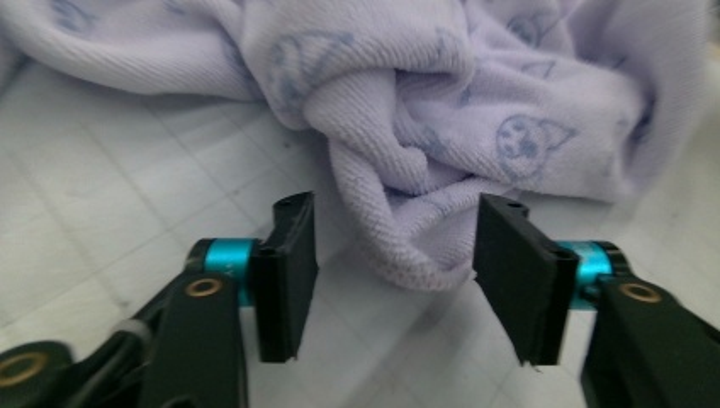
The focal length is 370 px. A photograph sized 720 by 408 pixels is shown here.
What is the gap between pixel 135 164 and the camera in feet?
0.380

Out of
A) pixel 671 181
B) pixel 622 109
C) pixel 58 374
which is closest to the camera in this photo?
pixel 58 374

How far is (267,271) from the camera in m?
0.070

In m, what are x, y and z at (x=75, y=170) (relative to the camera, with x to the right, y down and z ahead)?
(-0.086, -0.010, 0.110)

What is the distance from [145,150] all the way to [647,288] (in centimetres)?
13.7

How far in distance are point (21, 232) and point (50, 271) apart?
1.5cm

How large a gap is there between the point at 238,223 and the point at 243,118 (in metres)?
0.045

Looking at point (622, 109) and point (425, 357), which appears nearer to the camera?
point (425, 357)

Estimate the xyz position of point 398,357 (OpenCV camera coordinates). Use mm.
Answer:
(11, 43, 103)

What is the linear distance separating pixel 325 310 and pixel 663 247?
145 mm

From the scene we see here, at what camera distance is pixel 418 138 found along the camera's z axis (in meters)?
0.107

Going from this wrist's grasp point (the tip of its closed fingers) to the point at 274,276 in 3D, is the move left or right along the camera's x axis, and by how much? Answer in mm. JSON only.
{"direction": "left", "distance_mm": 26}

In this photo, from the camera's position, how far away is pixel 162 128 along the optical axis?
0.125 meters

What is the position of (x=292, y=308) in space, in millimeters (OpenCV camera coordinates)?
(-13, 21, 73)

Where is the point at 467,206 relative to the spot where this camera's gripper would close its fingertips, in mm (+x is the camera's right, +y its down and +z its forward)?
(23, -7, 0)

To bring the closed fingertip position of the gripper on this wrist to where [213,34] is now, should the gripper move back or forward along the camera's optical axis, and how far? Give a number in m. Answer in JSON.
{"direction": "forward", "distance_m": 0.025}

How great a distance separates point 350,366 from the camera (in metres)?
0.099

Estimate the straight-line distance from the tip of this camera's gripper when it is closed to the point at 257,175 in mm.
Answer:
49

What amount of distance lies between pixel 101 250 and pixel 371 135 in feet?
0.260

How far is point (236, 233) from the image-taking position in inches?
4.39

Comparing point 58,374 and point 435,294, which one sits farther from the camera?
point 435,294

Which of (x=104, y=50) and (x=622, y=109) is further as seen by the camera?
(x=622, y=109)

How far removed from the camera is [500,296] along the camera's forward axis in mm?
82

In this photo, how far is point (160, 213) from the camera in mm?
109

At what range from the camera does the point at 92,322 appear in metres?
0.090

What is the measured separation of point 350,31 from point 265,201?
5.8 cm

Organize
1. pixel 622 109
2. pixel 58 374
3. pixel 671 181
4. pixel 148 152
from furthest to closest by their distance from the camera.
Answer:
1. pixel 671 181
2. pixel 622 109
3. pixel 148 152
4. pixel 58 374
